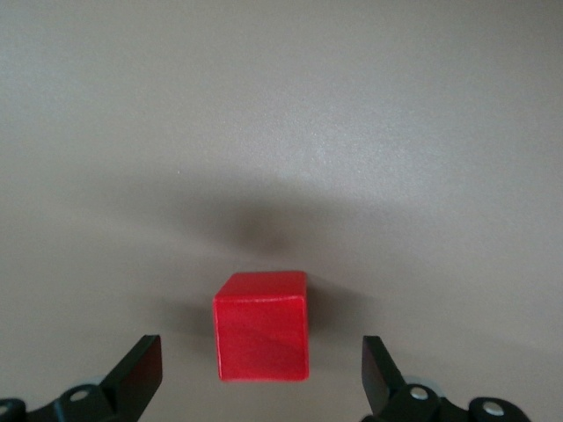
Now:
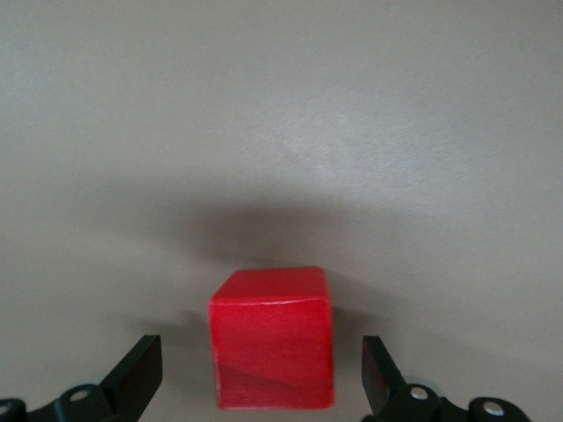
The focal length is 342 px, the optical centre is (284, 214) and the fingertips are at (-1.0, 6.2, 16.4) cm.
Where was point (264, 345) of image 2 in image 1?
[255, 332]
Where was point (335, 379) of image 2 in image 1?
[310, 357]
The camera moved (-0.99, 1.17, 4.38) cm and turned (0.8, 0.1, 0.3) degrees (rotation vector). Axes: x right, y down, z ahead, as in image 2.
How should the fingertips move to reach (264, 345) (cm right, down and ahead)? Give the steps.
Same point in image 1: (255, 332)
Lens distortion: small
Corrected for the turn = (255, 332) rotated by (-0.8, -0.1, -0.3) degrees = (255, 338)
Disparity in x = 255 - 264 = -9 px, too small to triangulate
Estimated depth ≈ 12.5 cm
Right of the camera = (x - centre x) · depth / focal length = (264 - 284) · 12.5 / 342 = -0.7 cm
Down from the camera = (y - centre y) · depth / focal length = (345 - 214) · 12.5 / 342 = 4.8 cm
From the fingertips = (right, down, depth) - fingertips = (-0.7, 4.8, 12.5) - (-1.0, 6.2, 16.4) = (0.3, -1.4, -3.9) cm
Is that point where the fingertips would close? maybe
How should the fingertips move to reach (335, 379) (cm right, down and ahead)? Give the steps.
Same point in image 1: (310, 357)
Lens distortion: small
Corrected for the turn = (310, 357) rotated by (-0.8, -0.1, -0.3) degrees = (310, 362)
Disparity in x = 310 - 335 = -25 px
Pixels from centre = 310 - 284 = 26 px
Depth = (focal length · move right - pixels from centre · move ahead) / disparity = (342 · (-0.99) - 26 · 4.38) / (-25) = (-338.58 - 113.88) / (-25) = -452.46 / (-25) = 18.1 cm
Right of the camera = (x - centre x) · depth / focal length = (335 - 284) · 18.1 / 342 = 2.7 cm
Down from the camera = (y - centre y) · depth / focal length = (379 - 214) · 18.1 / 342 = 8.7 cm
From the fingertips = (right, down, depth) - fingertips = (2.7, 8.7, 18.1) - (-1.0, 6.2, 16.4) = (3.7, 2.5, 1.7) cm
Is that point where the fingertips would close? no
